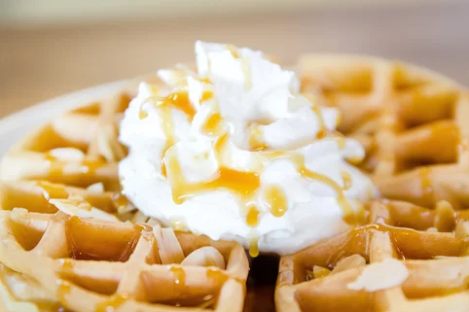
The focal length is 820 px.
**How far into the scene is the swirl of whipped cream at pixel x=239, y=155, counting from the camera? A rough figure will do. Don't use digits.**
twenty-four centimetres

**Need to know the nearer one: the caramel drip at pixel x=215, y=183 or the golden brown waffle at pixel x=425, y=133.**
the caramel drip

**What's the camera depth reading for the spot at x=243, y=215? A rough figure will do. Don't use digits.**
twenty-four centimetres

**How far back from the lens is the spot at x=213, y=213? A rough figure will do. Don't use digits.**
twenty-four centimetres

